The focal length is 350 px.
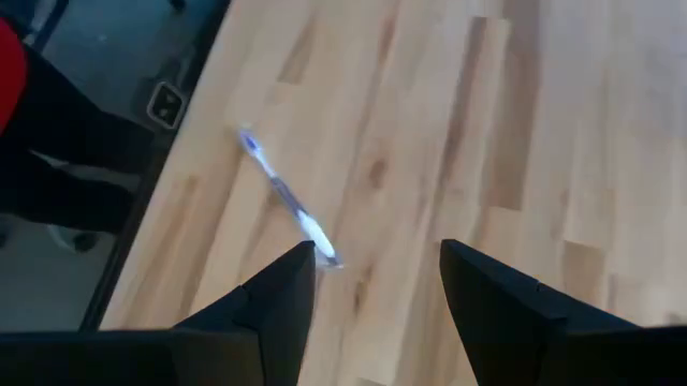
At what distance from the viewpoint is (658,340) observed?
40 mm

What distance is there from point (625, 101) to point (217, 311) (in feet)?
1.509

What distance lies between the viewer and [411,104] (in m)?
0.400

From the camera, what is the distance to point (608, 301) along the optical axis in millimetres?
322

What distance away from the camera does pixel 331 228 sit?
37.2 cm

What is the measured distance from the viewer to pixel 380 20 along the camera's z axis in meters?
0.435

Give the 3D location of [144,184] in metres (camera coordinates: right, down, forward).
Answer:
(-0.246, -0.009, 0.413)

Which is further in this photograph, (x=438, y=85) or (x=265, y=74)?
(x=265, y=74)

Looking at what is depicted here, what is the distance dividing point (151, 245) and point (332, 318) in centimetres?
22.1

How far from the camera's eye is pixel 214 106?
430 millimetres

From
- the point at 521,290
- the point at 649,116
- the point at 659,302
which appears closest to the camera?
the point at 521,290

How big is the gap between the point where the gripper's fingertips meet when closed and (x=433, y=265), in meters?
0.257

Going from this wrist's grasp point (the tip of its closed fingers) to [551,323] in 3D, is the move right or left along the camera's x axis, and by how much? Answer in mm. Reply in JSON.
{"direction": "right", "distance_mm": 24}

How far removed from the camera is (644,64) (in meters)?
0.379

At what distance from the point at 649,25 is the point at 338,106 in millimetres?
364

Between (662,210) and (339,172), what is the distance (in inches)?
12.77

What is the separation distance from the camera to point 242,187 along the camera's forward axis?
396 millimetres

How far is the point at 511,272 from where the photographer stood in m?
0.081

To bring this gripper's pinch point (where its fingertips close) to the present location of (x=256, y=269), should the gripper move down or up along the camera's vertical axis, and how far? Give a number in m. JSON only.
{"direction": "down", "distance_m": 0.063}

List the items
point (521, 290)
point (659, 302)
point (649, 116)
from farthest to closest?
point (649, 116) > point (659, 302) > point (521, 290)

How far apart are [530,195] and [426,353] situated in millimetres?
190

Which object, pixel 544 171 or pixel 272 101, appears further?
pixel 272 101

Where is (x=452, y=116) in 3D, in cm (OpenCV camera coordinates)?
(11.5, -8.6, 39.0)

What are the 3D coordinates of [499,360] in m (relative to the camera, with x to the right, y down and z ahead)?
(0.032, 0.036, 0.073)

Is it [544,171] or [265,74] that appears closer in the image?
[544,171]

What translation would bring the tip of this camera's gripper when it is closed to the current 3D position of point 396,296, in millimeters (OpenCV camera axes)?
(36, 85, 237)

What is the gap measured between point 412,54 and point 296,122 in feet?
0.531
